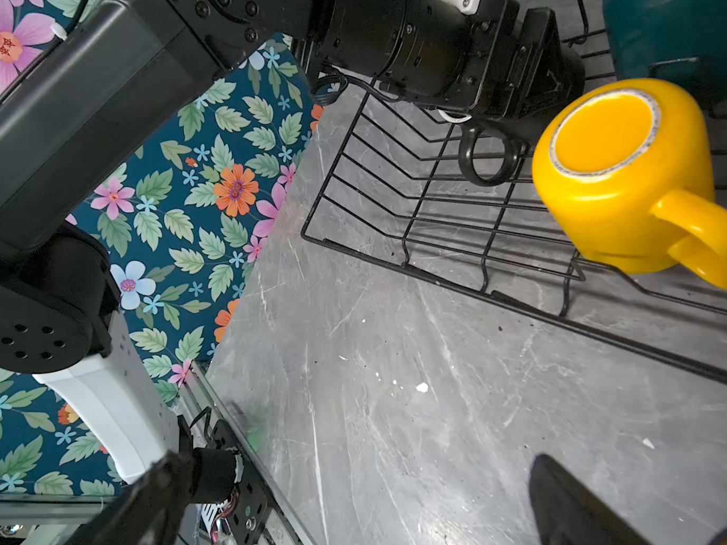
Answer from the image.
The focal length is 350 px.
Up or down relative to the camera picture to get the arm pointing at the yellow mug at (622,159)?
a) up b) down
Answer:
a
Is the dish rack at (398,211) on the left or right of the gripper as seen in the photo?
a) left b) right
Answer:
b
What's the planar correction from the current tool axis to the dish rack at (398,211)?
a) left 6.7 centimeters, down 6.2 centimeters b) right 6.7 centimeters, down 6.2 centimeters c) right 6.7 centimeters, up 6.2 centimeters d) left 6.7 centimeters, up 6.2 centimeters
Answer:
b
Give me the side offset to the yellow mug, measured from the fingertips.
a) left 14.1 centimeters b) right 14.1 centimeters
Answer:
b
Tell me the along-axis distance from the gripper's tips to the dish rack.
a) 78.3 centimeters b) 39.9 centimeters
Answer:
b
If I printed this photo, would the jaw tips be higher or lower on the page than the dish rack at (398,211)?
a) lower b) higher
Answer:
a
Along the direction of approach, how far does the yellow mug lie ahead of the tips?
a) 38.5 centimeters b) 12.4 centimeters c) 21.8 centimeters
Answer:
b
